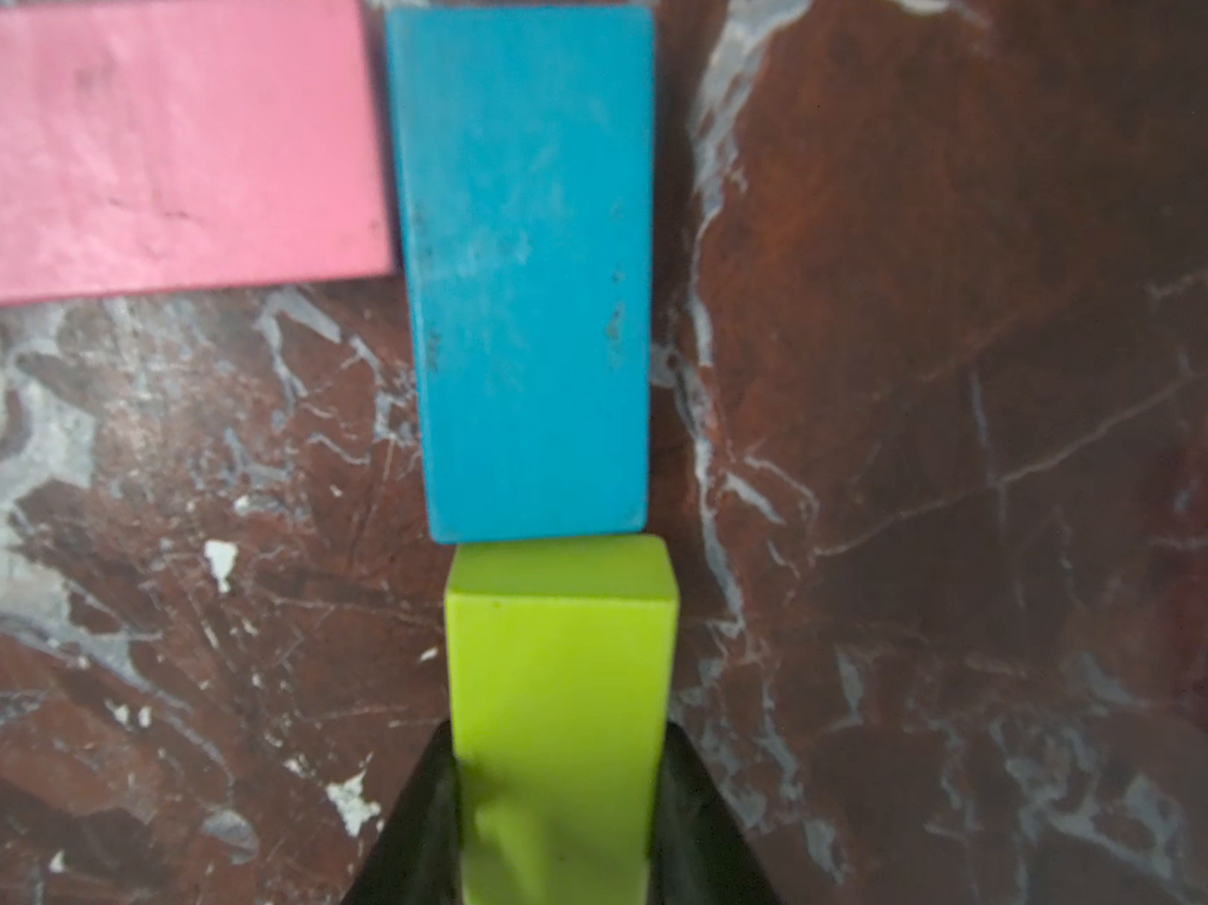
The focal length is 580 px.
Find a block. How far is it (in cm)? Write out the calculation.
Position in the image: (518, 89)
Opposite edges: (406, 276), (650, 272)
Apparent span = sqrt((650 - 406)^2 + (276 - 272)^2) = 244 px
Physical span ≈ 2.9 cm
Depth = focal length * physical span / apparent span = 580 * 2.9 / 244 = 6.9 cm
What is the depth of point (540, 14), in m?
0.063
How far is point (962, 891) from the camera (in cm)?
12.1
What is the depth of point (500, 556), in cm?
7.9
